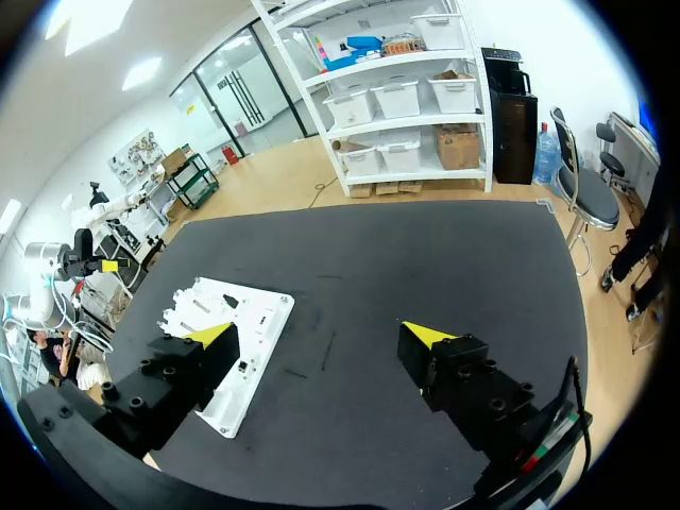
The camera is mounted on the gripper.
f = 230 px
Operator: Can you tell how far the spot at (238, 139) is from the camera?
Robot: 318.0 centimetres
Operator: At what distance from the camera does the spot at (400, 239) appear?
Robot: 36.4 centimetres
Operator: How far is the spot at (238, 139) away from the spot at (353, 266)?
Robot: 367.7 centimetres
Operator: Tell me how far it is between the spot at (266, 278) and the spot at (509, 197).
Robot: 147.7 centimetres
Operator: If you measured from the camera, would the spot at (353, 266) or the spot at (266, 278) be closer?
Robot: the spot at (353, 266)
